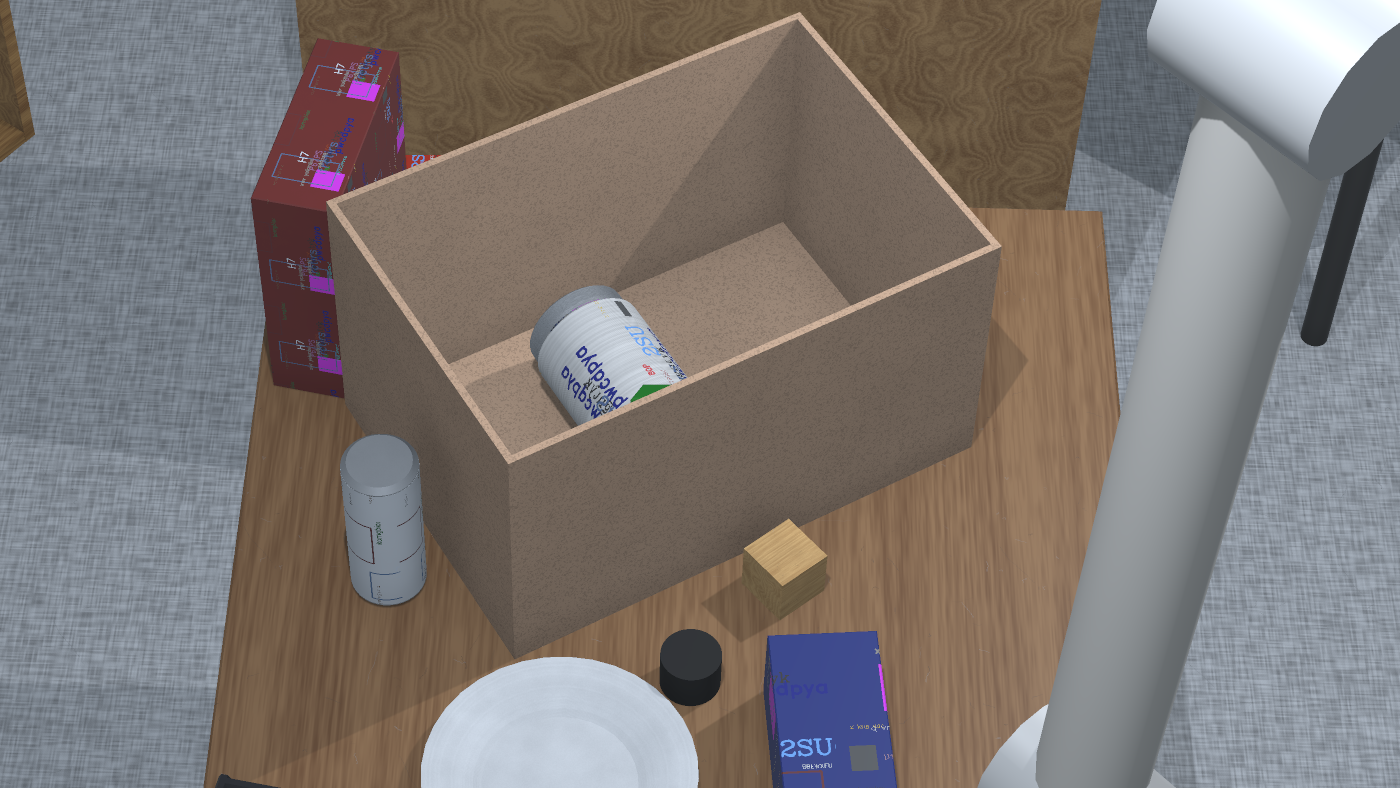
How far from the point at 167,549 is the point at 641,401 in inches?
43.78

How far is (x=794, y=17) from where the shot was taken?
226.5 centimetres

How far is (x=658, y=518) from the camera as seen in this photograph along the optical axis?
2.14m

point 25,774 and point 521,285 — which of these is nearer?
point 521,285

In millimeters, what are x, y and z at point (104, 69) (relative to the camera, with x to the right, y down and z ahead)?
(-651, -355, 3437)

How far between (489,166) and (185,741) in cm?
90.7

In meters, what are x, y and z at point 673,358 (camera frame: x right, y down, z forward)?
(-0.020, -0.026, 2.342)

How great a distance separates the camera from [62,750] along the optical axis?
9.462ft

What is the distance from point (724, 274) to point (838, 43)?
0.31m

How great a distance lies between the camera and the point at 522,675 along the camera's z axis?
2.14 m

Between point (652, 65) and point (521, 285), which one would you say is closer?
point (521, 285)

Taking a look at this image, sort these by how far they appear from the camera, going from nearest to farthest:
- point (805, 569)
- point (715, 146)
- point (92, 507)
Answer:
point (805, 569), point (715, 146), point (92, 507)

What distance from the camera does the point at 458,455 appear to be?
82.49 inches

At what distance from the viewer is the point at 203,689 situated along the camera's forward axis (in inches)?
115.37

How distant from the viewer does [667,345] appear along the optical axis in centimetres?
235.0

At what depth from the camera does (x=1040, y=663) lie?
2181 mm

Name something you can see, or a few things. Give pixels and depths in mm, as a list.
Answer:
- block (784, 569): 2175 mm
- cap (690, 667): 2133 mm

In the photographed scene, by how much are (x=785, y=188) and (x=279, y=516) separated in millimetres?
468
